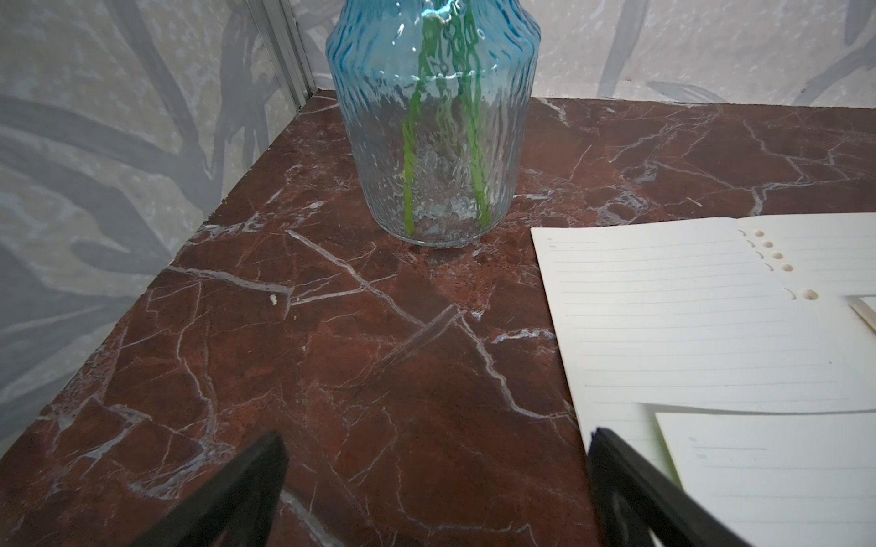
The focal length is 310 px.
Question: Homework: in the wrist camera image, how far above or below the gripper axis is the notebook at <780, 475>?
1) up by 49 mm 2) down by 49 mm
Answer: 2

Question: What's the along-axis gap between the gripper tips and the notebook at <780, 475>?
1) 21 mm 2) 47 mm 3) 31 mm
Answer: 1

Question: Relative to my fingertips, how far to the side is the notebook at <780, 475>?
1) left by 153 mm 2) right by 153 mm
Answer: 2

